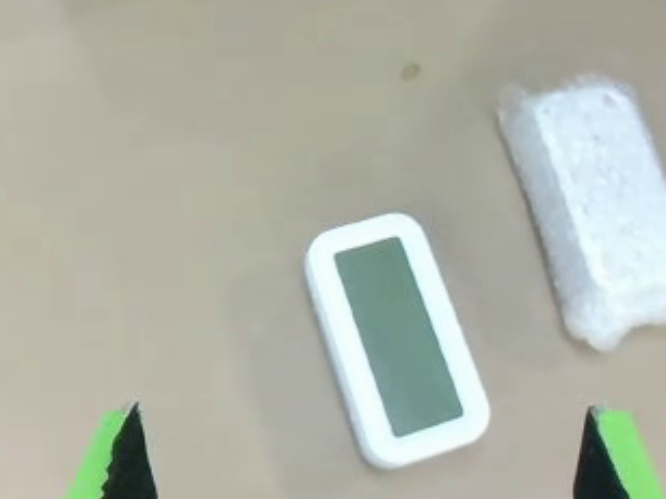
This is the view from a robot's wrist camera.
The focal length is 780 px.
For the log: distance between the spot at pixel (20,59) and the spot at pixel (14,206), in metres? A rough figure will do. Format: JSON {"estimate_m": 0.12}
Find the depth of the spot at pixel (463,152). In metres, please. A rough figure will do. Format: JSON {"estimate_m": 0.52}
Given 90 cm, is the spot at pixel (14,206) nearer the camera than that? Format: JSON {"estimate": true}
